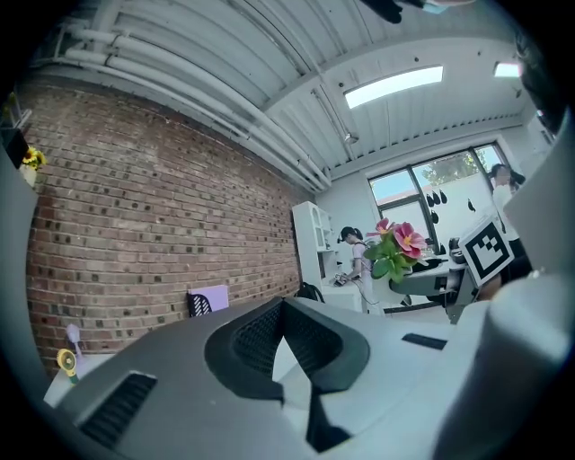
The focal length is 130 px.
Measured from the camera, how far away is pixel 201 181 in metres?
0.93

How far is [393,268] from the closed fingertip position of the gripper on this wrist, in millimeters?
161

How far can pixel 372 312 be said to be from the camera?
4.659 feet

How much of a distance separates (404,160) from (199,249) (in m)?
3.45

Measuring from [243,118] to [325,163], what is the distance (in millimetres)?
1882

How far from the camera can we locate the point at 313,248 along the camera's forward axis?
5.266 ft

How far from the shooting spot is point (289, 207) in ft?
6.33

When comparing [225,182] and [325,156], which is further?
[325,156]

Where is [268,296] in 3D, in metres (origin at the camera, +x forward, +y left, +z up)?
(1.208, 0.176, -0.636)

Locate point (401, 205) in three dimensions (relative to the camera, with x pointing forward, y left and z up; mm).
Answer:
(2217, -2281, 499)

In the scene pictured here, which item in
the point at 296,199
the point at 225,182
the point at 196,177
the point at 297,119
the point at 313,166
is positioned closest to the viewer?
the point at 196,177

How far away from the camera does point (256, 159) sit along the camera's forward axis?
1568 mm

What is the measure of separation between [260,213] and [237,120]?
96.5 centimetres

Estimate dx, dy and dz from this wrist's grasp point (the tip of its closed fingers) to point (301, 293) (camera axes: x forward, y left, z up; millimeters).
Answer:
(1155, -137, -571)

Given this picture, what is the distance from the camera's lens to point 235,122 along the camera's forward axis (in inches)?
43.83

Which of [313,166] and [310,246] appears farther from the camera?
[313,166]

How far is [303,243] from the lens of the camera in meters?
1.69

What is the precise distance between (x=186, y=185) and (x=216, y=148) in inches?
20.86

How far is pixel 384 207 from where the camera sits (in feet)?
7.83

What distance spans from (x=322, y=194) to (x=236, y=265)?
236.8cm

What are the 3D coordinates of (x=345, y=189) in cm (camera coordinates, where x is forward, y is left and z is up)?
(256.5, -119.0, 83.6)

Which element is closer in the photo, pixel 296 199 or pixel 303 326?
pixel 303 326

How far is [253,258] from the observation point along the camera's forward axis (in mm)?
1192

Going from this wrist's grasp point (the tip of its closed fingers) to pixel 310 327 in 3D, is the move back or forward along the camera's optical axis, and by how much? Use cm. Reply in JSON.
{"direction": "back", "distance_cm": 4.2}

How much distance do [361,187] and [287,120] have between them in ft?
5.94

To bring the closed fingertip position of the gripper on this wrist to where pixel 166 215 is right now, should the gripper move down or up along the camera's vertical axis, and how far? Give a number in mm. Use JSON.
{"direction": "up", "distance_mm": 148}

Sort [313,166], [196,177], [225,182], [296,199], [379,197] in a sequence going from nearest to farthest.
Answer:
[196,177] → [225,182] → [313,166] → [296,199] → [379,197]
